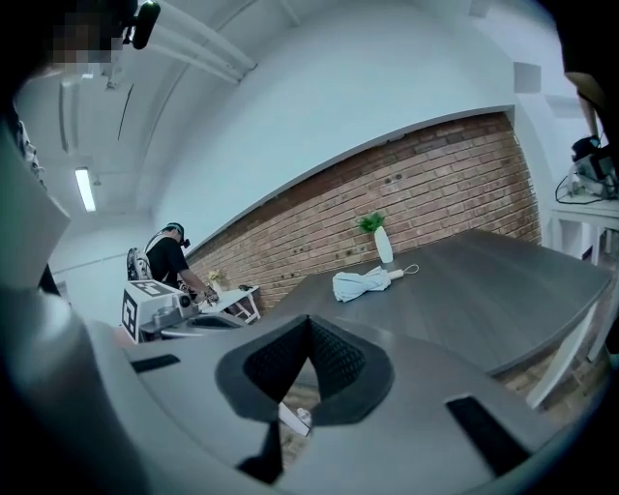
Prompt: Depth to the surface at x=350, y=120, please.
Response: I'd estimate 26.6 inches.

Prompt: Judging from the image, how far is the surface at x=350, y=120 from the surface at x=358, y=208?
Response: Looks like 21.1 inches.

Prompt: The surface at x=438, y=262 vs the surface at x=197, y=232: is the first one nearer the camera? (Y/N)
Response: Y

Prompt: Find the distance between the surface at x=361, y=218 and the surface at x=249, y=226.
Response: roughly 38.9 inches

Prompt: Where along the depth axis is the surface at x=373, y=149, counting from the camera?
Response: 30.4 inches from the camera.

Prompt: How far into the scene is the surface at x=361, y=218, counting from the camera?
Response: The surface at x=361, y=218 sits about 35.1 inches away.

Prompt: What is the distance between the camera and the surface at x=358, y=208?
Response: Somewhere near 35.0 inches.

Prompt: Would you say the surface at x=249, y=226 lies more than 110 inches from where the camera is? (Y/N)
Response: N

